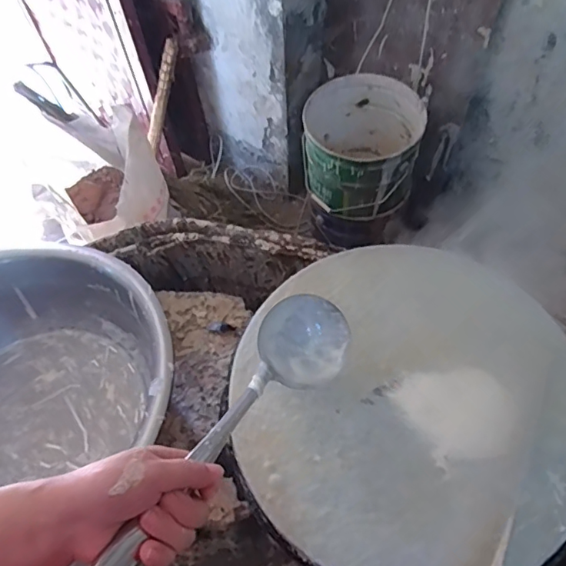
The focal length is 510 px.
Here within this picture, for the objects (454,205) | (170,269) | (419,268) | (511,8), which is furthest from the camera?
(454,205)

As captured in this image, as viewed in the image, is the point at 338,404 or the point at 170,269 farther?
the point at 170,269

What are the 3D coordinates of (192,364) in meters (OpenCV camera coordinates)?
(-0.158, 0.141, 0.884)

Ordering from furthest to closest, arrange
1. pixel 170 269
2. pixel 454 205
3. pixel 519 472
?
pixel 454 205 → pixel 170 269 → pixel 519 472

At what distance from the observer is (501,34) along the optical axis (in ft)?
4.022

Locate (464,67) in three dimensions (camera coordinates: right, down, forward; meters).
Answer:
(0.472, -0.563, 1.323)

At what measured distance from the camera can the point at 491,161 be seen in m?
1.447

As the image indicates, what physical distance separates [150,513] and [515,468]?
0.358 metres

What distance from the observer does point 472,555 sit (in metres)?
0.469

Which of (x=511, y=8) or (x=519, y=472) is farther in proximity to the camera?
(x=511, y=8)

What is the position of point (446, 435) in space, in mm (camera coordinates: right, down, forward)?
(168, 157, 520)

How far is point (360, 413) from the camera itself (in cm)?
53.8

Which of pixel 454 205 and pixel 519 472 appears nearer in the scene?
pixel 519 472

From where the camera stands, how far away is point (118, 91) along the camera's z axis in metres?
1.748

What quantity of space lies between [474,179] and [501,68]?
1.045 ft

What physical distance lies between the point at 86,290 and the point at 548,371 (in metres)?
0.711

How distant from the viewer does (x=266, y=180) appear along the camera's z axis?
1.872m

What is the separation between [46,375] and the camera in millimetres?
894

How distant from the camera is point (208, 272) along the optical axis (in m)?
1.074

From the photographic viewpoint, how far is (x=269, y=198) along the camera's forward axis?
1894 millimetres

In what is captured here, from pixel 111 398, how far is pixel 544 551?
2.183 feet

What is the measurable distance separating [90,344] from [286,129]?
100.4 centimetres

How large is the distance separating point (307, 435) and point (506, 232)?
118.6cm
